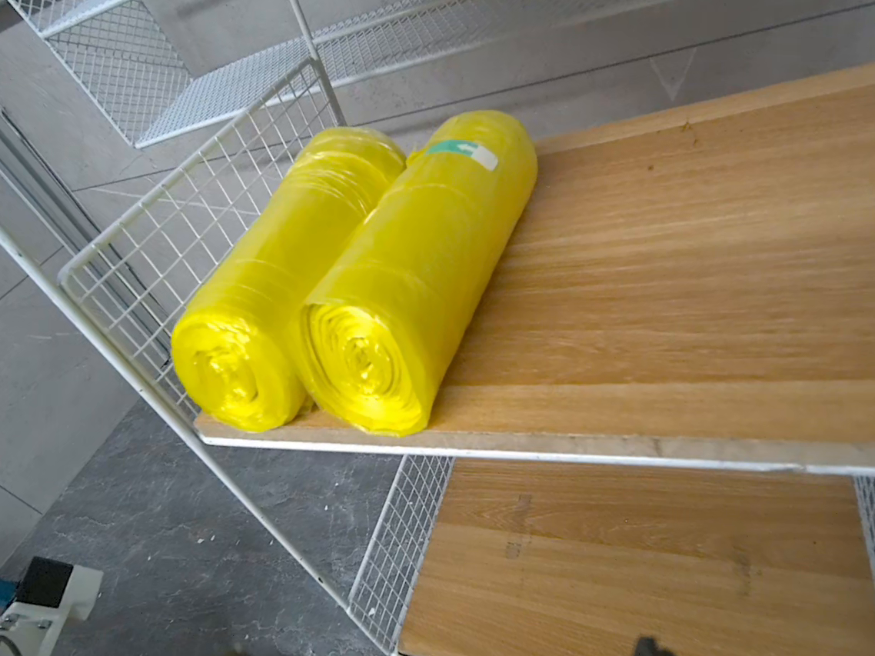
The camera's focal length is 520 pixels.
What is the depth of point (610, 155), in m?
0.24
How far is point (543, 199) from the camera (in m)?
0.24
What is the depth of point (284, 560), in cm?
46.4
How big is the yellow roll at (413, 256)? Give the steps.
Physical size ≈ 12.9 cm
Opposite edges: (341, 417), (479, 112)
Apparent size = √((479 - 341)² + (417 - 112)²) = 335 px
